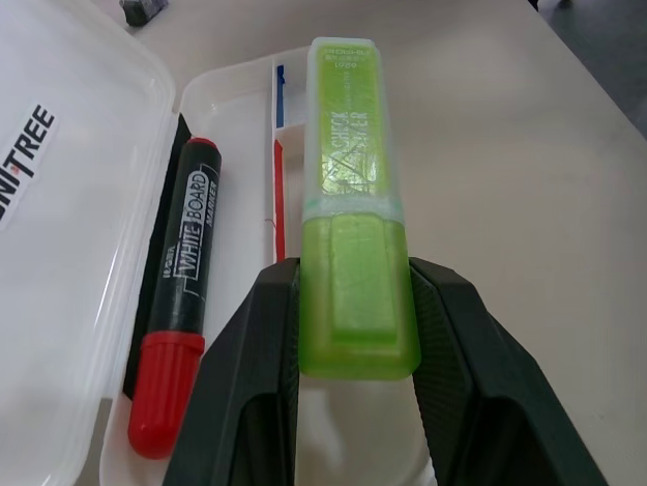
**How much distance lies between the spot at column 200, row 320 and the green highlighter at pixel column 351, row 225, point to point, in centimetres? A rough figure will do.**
6 centimetres.

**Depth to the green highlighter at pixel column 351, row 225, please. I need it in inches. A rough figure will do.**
4 inches.

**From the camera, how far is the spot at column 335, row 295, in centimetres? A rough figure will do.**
9 centimetres.

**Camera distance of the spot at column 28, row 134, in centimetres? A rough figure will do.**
13 centimetres.

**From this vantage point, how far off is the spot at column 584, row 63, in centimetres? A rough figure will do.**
19 centimetres.

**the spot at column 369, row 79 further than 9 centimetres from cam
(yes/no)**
Yes.

